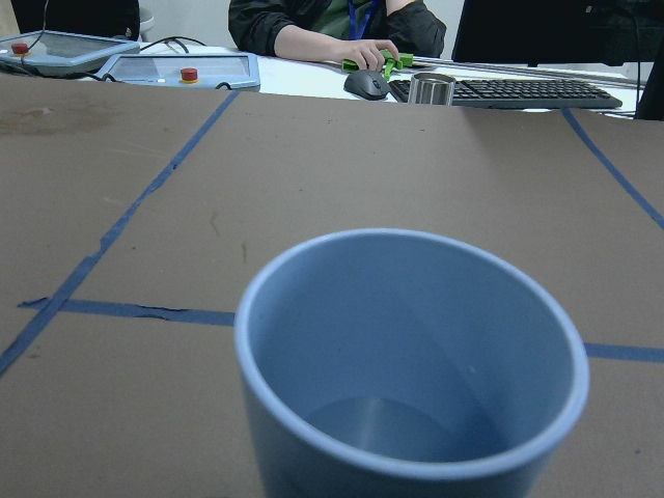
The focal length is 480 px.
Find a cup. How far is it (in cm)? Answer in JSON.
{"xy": [411, 368], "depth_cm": 16.5}
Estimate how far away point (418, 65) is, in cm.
113.0
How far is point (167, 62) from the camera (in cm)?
96.5
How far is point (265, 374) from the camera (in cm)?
13.7
